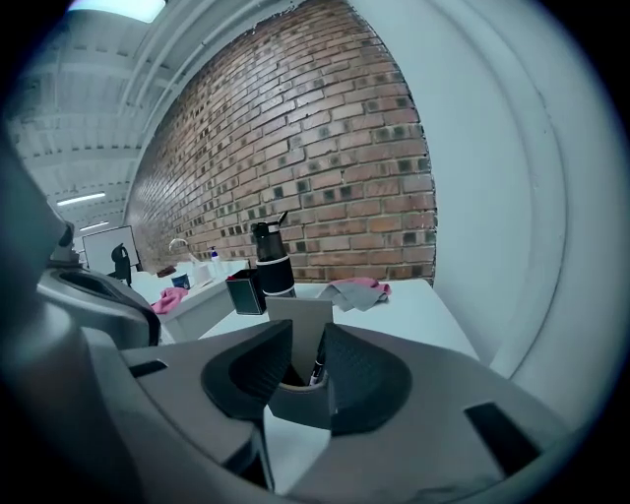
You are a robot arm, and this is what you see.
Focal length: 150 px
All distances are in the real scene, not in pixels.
The point at (337,307) lies at a distance from the point at (332,128) of about twenty-four inches.
The distance separating the point at (191,312) and the point at (181,231) is roughly thirty-six inches.
Subtracting the depth of the point at (262,269) from that of the point at (364,260) gives seven inches.
Looking at the point at (327,305) and the point at (191,312), the one further back is the point at (191,312).
The camera sees the point at (332,128) at a depth of eighteen inches.
The direct distance between the point at (327,305) and the point at (262,269) works out to ten inches.
The estimated depth of the point at (337,307) from the camera is fifteen inches.
The distance from the camera to the point at (181,231) is thirty-nine inches.
